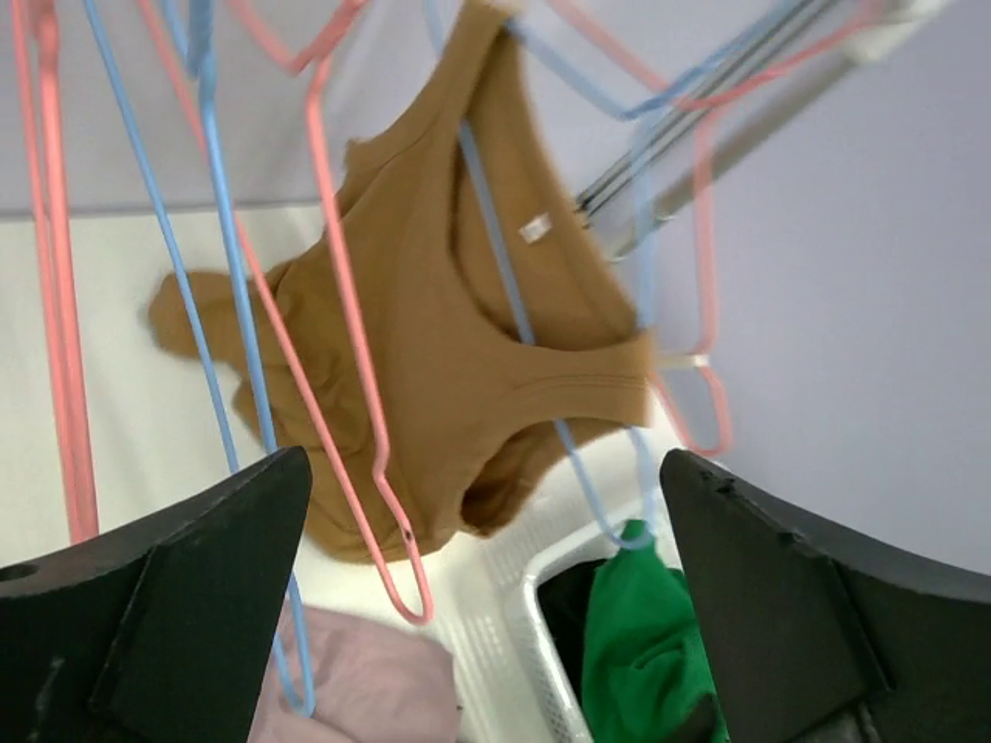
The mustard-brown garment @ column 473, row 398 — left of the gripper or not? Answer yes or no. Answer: yes
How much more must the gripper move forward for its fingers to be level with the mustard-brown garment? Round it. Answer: roughly 18 cm
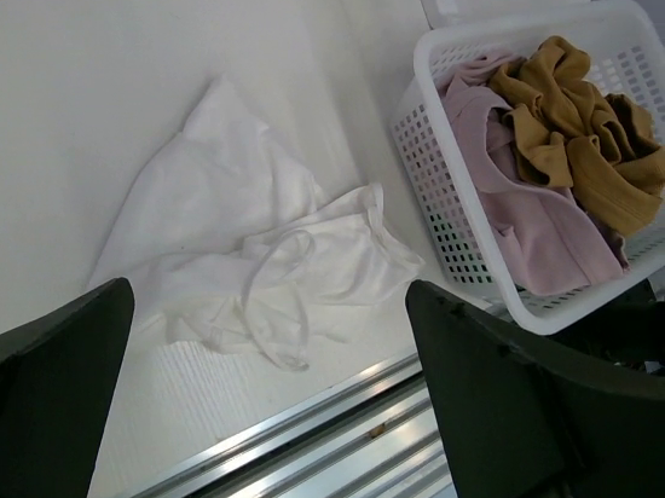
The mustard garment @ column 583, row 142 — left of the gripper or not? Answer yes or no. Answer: no
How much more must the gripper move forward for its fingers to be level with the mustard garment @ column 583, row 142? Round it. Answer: roughly 22 cm
